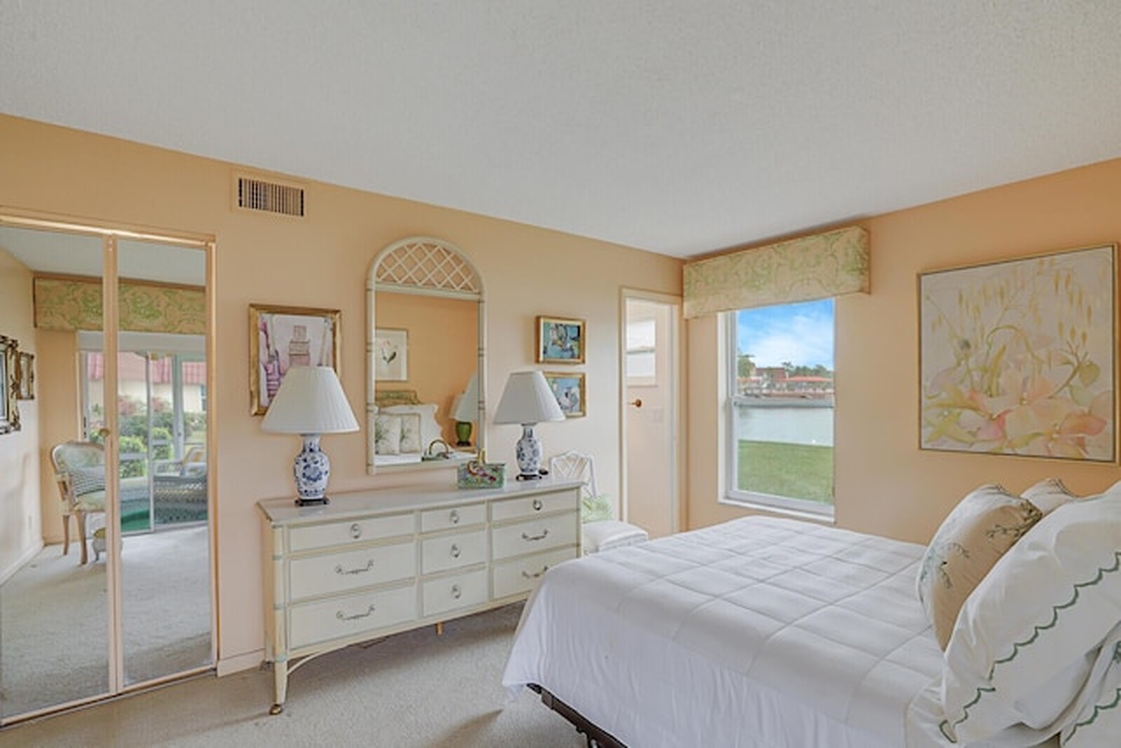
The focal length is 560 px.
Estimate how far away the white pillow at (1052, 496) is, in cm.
193.4
